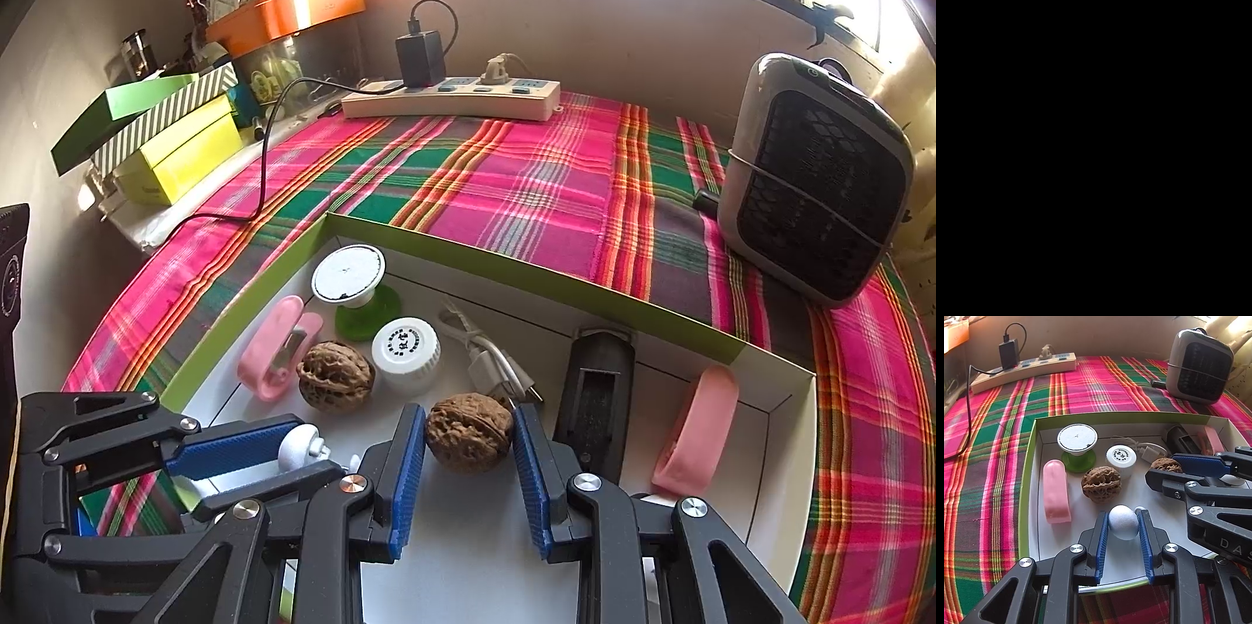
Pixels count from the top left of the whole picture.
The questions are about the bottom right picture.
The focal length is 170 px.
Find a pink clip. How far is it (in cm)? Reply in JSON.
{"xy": [1055, 492], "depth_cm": 11.3}
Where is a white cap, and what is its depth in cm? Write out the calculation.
Pixel: (1121, 457)
Edges: (1111, 446), (1133, 471)
Apparent size = sqrt((1133 - 1111)^2 + (471 - 446)^2) = 33 px
Physical size: about 2.9 cm
Depth = focal length * physical size / apparent size = 170 * 2.9 / 33 = 14.9 cm
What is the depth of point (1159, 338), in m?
0.420
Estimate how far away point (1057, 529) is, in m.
0.119
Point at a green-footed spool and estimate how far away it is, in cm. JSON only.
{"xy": [1077, 448], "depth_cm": 12.9}
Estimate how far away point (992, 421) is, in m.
0.187
